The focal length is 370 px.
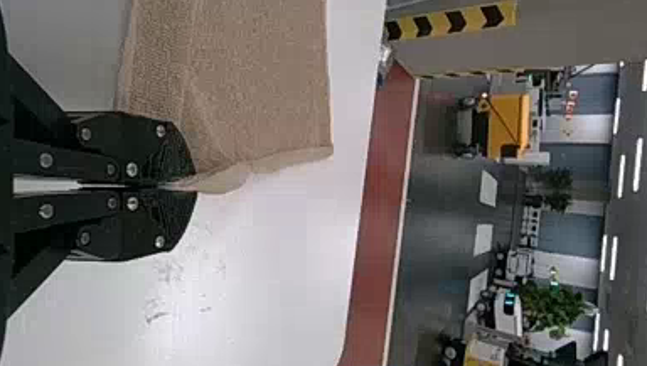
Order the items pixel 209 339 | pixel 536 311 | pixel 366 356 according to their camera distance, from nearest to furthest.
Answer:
pixel 209 339, pixel 366 356, pixel 536 311

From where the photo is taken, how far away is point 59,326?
0.726ft

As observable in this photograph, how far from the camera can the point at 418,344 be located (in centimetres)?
390.1

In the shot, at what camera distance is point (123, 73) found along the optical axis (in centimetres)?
24.8

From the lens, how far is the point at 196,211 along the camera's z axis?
0.300 m

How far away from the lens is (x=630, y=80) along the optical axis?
9.772m

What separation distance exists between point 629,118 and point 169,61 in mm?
12547

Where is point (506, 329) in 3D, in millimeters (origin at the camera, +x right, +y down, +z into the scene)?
(3041, 2444, 6085)

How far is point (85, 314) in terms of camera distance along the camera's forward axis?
233 mm

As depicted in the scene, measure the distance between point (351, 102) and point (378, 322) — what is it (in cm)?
272.6

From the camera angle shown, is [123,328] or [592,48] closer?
[123,328]

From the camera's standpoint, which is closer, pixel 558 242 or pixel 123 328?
pixel 123 328

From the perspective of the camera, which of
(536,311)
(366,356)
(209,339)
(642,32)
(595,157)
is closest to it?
(209,339)

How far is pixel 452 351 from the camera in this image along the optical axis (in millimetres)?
4701

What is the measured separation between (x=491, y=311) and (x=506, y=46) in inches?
228.66

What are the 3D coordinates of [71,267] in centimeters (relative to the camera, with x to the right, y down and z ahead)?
(-15.8, 5.3, 22.5)

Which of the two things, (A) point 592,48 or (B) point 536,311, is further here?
(B) point 536,311

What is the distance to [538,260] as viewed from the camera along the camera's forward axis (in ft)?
44.310

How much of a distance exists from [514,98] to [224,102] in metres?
4.467

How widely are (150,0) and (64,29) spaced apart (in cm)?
6.1

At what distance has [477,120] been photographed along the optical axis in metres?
4.432

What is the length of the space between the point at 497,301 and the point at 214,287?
7.292m

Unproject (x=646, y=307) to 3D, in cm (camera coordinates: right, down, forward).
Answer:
(609.3, 235.8, 694.3)
